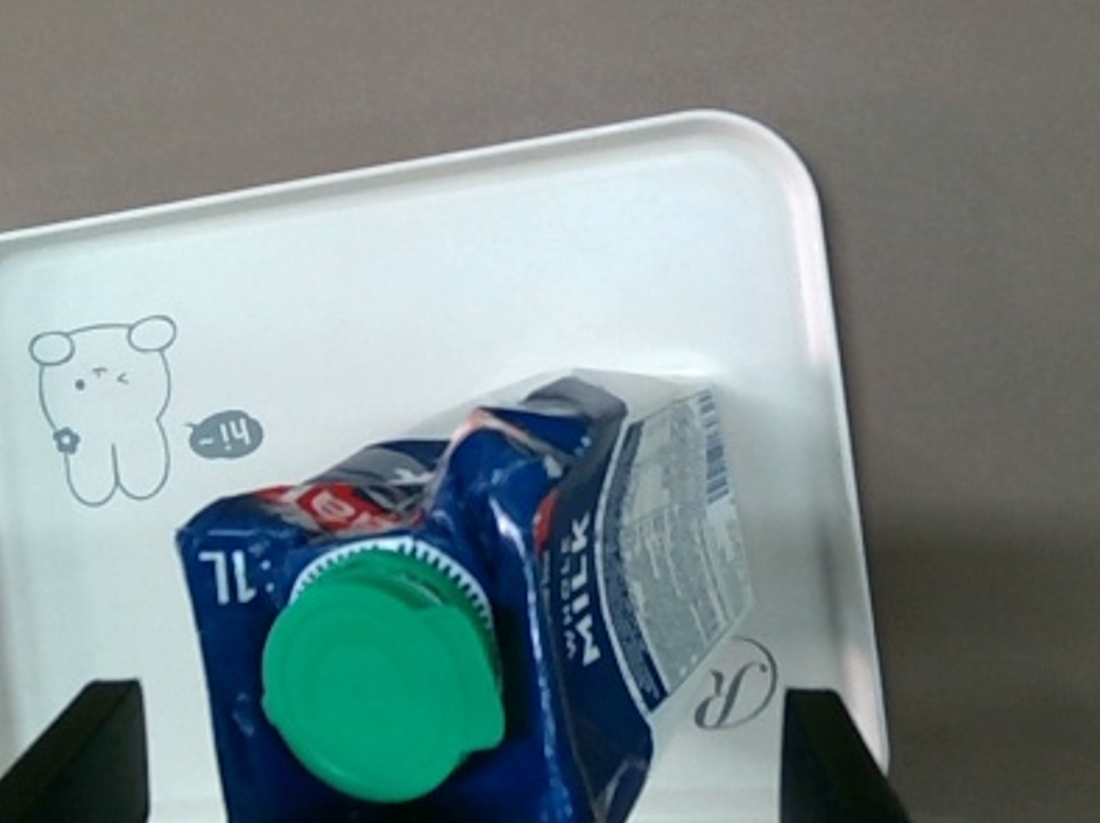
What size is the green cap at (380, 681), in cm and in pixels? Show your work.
Physical span ~ 3.3 cm
Opposite edges: (360, 549), (399, 803)
Span in the image = sqrt((399 - 360)**2 + (803 - 549)**2) = 257 px
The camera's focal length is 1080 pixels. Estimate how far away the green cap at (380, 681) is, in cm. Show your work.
Distance = focal length * physical span / span in the image = 1080 * 3.3 / 257 = 13.9 cm
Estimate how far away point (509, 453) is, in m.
0.15
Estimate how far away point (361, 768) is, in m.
0.14
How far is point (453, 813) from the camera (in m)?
0.14
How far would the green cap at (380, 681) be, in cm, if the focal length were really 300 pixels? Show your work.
Distance = focal length * physical span / span in the image = 300 * 3.3 / 257 = 3.9 cm
